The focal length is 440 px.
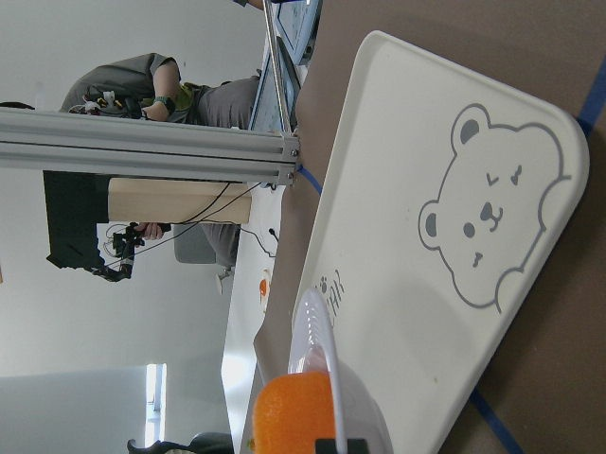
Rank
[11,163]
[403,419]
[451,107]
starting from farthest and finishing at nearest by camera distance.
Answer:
[11,163] > [403,419] > [451,107]

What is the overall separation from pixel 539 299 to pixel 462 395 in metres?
0.080

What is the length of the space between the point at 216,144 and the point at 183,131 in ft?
0.139

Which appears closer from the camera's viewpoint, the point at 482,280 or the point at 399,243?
the point at 482,280

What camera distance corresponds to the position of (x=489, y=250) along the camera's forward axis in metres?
0.262

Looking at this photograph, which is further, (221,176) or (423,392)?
(221,176)

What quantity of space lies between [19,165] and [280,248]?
1.130 ft

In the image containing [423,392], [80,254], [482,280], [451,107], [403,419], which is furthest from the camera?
[80,254]

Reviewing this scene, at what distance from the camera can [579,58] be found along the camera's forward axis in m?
0.212

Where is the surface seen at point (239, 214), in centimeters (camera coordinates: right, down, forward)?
(-19.3, -3.4, 131.5)

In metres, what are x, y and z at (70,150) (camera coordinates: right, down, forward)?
(-0.265, -0.085, 0.496)

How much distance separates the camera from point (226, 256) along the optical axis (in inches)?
61.44

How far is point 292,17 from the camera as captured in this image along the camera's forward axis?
88.9 cm

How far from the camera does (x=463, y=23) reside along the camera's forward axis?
293 mm

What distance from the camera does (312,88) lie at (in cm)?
54.7

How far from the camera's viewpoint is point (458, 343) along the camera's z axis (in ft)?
0.935

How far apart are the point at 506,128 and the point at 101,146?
434 mm

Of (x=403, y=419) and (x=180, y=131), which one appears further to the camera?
(x=180, y=131)

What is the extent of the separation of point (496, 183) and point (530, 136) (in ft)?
0.108

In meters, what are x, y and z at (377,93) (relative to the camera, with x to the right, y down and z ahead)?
(0.067, -0.120, 0.394)

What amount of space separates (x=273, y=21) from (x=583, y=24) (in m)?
0.848

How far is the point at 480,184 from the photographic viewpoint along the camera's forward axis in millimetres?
270

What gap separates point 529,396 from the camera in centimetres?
23.5
